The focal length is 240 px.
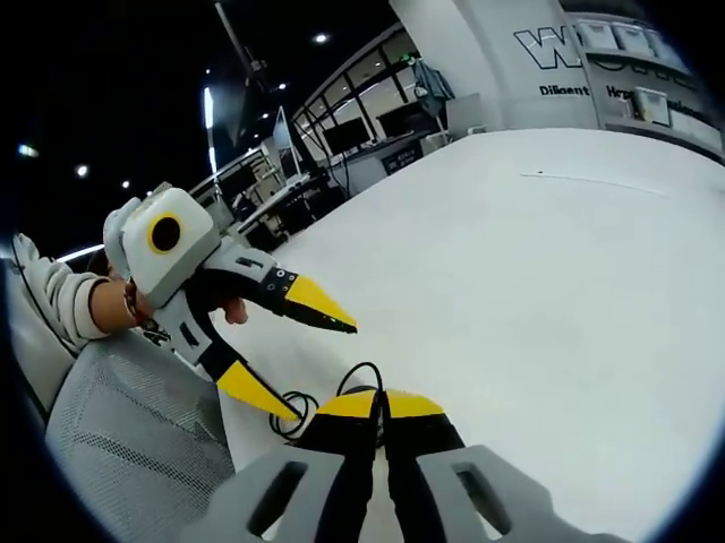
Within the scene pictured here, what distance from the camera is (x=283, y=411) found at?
0.104m

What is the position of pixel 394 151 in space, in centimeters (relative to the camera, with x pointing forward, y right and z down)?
(199.5, 19.2, -117.6)

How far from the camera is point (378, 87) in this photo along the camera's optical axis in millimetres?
2898

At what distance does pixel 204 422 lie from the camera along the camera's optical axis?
203mm

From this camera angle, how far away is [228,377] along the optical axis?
0.108 meters

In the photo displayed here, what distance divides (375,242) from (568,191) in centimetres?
31.0

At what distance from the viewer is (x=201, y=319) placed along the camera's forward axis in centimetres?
13.3

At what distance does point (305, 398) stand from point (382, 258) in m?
0.197

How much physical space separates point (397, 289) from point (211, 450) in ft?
0.978

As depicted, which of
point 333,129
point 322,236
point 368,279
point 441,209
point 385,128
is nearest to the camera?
point 368,279

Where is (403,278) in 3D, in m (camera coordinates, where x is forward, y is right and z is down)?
(0.257, 0.032, 0.001)

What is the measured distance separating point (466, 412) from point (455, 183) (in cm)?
42.5

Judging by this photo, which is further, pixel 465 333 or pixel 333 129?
pixel 333 129

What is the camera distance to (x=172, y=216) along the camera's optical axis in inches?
4.43

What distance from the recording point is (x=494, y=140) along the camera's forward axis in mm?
660

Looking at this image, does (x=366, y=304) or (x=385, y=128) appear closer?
(x=366, y=304)

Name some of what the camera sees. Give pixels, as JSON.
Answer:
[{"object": "ring", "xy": [359, 373]}]

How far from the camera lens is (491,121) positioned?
1636mm
